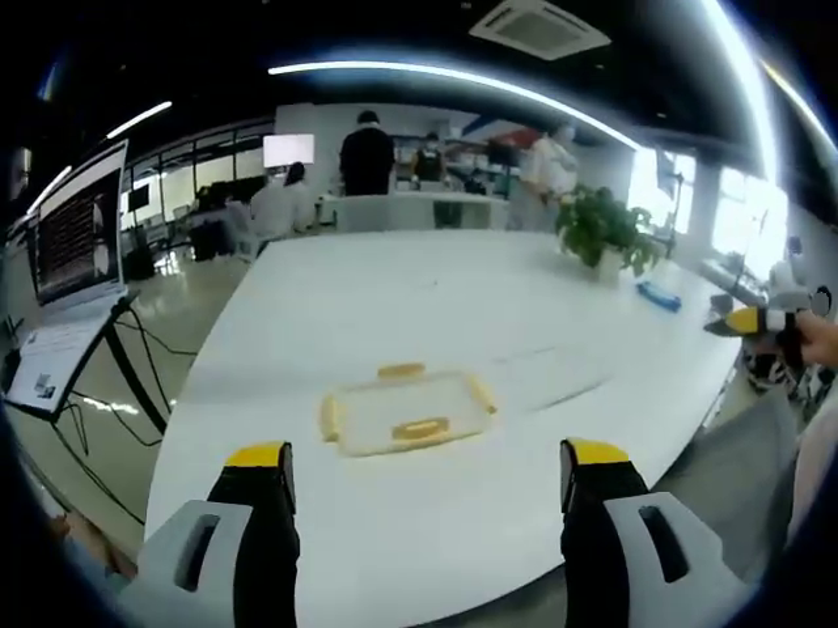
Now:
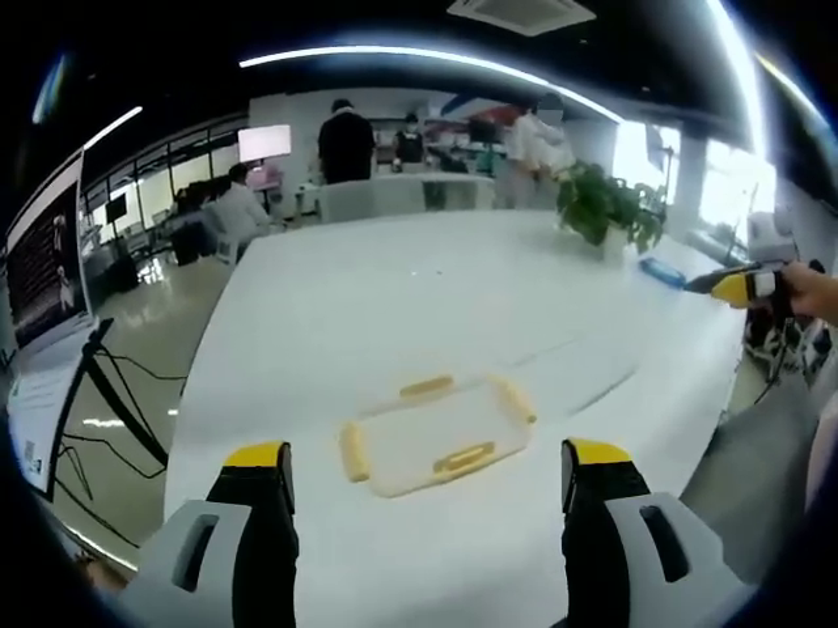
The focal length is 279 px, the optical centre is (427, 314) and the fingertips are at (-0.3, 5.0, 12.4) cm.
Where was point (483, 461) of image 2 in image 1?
[441, 436]
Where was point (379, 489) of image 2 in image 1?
[346, 450]
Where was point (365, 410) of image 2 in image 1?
[347, 386]
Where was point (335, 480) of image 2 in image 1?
[312, 441]
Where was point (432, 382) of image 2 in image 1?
[406, 367]
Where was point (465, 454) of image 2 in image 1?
[420, 425]
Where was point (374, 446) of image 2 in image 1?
[348, 415]
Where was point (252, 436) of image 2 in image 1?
[248, 407]
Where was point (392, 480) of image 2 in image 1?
[358, 445]
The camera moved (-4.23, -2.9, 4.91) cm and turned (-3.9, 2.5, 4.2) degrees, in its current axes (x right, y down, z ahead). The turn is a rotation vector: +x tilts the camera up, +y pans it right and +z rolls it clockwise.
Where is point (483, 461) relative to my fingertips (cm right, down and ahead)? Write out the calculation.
Same point in image 1: (441, 436)
Lens distortion: too large to triangulate
Estimated depth ≈ 23.2 cm
Right of the camera ≈ 5.3 cm
Down from the camera ≈ 13.8 cm
Offset = (right, down, depth) − fingertips = (5.3, 13.8, 23.2) − (-0.3, 5.0, 12.4) = (5.6, 8.8, 10.8) cm
Is that point where the fingertips would close? no
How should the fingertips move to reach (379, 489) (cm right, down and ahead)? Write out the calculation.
Same point in image 1: (346, 450)
Lens distortion: too large to triangulate
Estimated depth ≈ 21.4 cm
Right of the camera ≈ -4.4 cm
Down from the camera ≈ 16.0 cm
Offset = (right, down, depth) − fingertips = (-4.4, 16.0, 21.4) − (-0.3, 5.0, 12.4) = (-4.1, 11.0, 9.0) cm
Is that point where the fingertips would close? no
